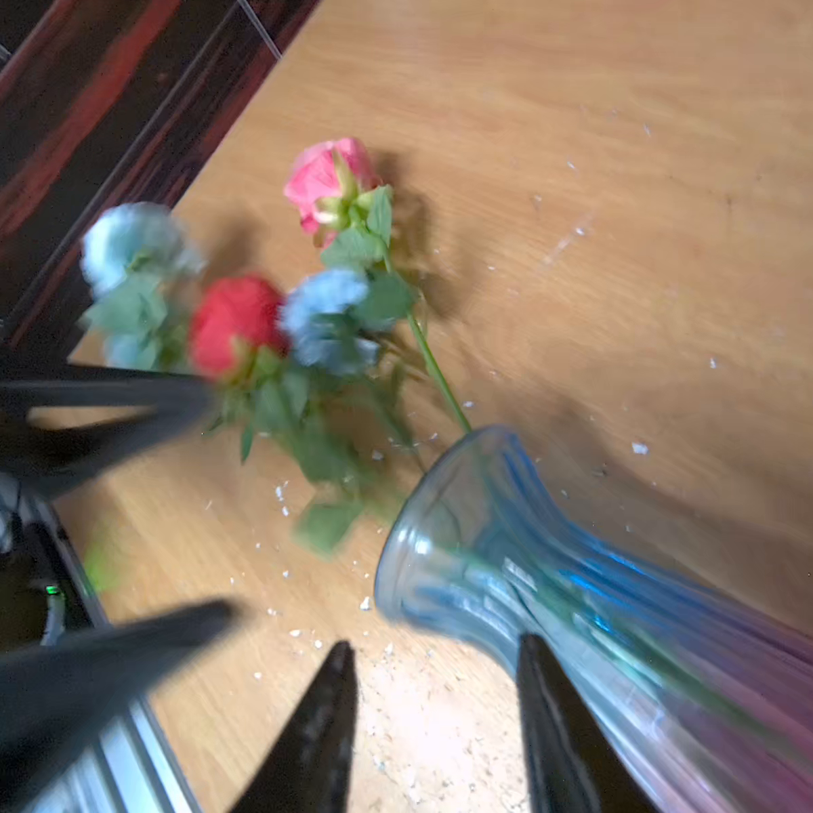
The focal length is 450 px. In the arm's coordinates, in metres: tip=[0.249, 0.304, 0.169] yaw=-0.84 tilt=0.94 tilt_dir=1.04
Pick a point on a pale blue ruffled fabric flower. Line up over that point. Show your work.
Pale blue ruffled fabric flower: at (334, 289)
Spot straight below the gripper: (551, 637)
Error right in the image ≈ -0.103 m
Error up in the image ≈ 0.182 m
Image right, in the arm's axes = (cos(yaw), sin(yaw)) = (cos(-0.84), sin(-0.84)) = (0.667, -0.745)
Image up, in the arm's axes = (-sin(yaw), cos(yaw)) = (0.745, 0.667)
Move = error right · image right + error up · image up = -0.103 · (0.667, -0.745) + 0.182 · (0.745, 0.667) = (0.067, 0.198) m
Target = tip + move = (0.249, 0.304) + (0.067, 0.198) = (0.316, 0.502) m
Length of the move = √(0.067² + 0.198²) = 0.209 m
Already lined up (within 0.02 m)? 0.209 ≥ 0.02, so no
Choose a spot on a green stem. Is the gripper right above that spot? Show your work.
Green stem: at (420, 334)
Spot straight below the gripper: (551, 637)
Error right in the image ≈ -0.070 m
Error up in the image ≈ 0.178 m
Image right, in the arm's axes = (cos(yaw), sin(yaw)) = (cos(-0.84), sin(-0.84)) = (0.667, -0.745)
Image up, in the arm's axes = (-sin(yaw), cos(yaw)) = (0.745, 0.667)
Move = error right · image right + error up · image up = -0.070 · (0.667, -0.745) + 0.178 · (0.745, 0.667) = (0.086, 0.171) m
Target = tip + move = (0.249, 0.304) + (0.086, 0.171) = (0.335, 0.475) m
Length of the move = √(0.086² + 0.171²) = 0.191 m
Lined up (within 0.02 m)? 0.191 ≥ 0.02, so no
